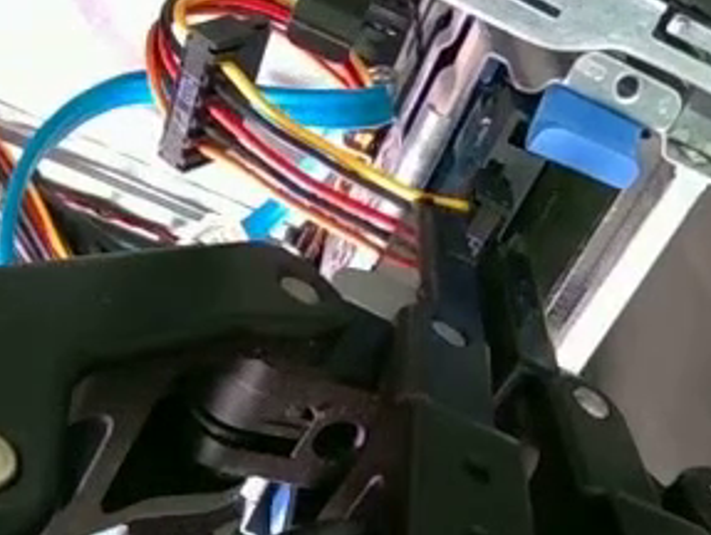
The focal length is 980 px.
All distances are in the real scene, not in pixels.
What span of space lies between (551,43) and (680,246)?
6.89 inches

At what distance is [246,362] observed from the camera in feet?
0.345

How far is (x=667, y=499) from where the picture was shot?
4.59 inches

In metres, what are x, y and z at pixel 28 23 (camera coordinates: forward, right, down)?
(0.304, -0.099, -0.073)

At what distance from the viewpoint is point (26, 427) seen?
0.077m

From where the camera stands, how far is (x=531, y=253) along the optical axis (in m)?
0.161

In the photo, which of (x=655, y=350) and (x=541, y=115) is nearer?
(x=541, y=115)

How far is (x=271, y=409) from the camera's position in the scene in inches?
4.31

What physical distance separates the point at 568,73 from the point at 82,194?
0.218 metres

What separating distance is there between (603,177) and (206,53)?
6.3cm

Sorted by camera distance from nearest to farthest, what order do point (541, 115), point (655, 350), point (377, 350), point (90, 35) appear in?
point (377, 350)
point (541, 115)
point (655, 350)
point (90, 35)

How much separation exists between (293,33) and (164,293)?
0.046 meters

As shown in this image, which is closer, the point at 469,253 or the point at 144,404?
the point at 144,404

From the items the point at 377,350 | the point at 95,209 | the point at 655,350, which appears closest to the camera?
the point at 377,350

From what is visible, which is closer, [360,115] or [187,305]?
[187,305]

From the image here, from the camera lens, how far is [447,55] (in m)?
0.185

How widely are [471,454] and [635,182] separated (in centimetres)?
7.9

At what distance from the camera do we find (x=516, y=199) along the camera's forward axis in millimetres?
156

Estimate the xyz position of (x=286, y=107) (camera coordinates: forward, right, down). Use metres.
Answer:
(0.184, -0.013, -0.029)

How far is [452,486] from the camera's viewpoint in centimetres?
8.7

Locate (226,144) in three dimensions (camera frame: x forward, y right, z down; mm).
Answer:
(157, -20, -19)

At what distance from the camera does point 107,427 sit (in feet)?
0.311
